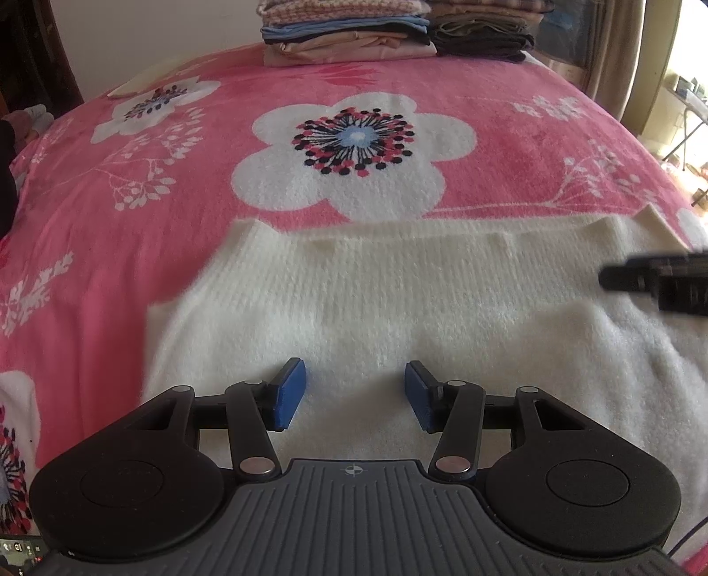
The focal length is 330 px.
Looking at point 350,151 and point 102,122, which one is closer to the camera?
point 350,151

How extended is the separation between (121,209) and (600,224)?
0.434m

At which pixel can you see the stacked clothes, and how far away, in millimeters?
(345, 31), 420 millimeters

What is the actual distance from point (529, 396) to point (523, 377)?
0.234 feet

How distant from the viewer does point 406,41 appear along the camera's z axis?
1.487 ft

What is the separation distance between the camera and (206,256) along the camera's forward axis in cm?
22.9

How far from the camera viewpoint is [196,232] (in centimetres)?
24.3

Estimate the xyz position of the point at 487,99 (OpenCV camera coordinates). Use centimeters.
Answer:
(18.1, -26.3, 37.2)

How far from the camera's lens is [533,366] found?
0.501 ft

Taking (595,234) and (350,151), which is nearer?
(595,234)

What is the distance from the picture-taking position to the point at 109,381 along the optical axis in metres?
0.173

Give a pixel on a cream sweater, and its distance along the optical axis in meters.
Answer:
[398,301], 0.187 meters

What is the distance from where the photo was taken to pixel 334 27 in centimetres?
40.9

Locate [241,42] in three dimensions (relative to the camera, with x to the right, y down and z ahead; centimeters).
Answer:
(-50.4, -110.7, 110.5)

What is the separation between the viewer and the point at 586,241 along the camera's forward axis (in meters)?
0.201

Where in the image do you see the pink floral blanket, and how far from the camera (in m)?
(176, 186), 0.280 m

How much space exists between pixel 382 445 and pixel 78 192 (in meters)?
0.447

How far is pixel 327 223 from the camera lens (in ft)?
0.811

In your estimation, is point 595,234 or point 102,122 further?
point 102,122

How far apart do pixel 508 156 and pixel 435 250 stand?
0.178m
